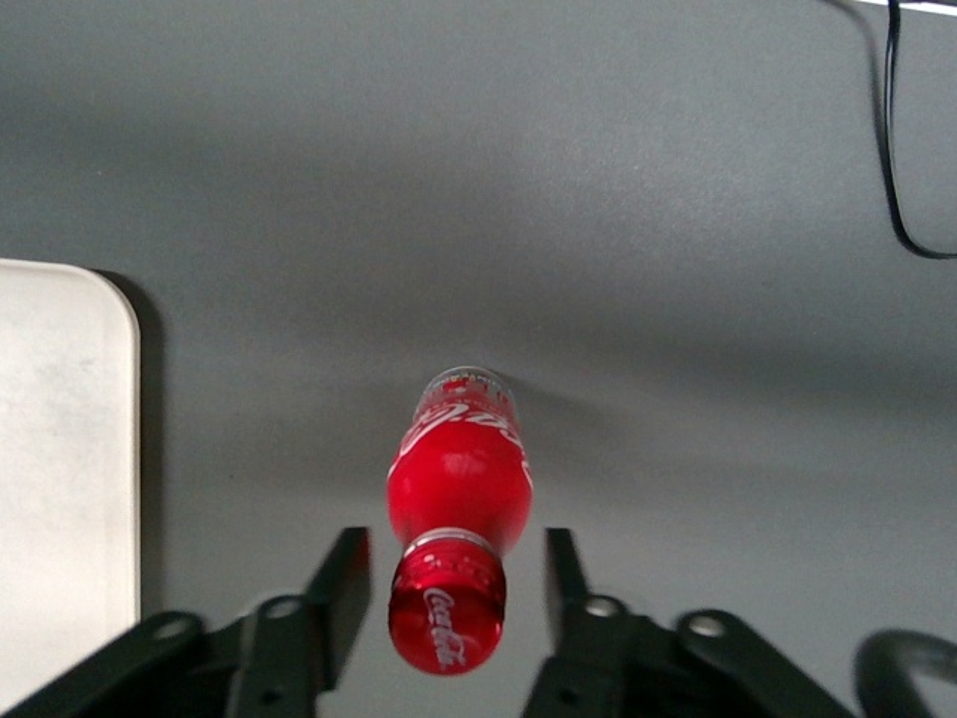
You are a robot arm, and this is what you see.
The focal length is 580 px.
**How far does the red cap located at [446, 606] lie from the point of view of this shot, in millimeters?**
About 126 millimeters.

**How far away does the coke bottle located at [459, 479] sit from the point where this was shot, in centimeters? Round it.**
About 17 centimeters.

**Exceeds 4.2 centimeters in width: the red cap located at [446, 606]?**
No.

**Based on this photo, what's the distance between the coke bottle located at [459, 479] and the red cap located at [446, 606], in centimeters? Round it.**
About 4 centimeters.

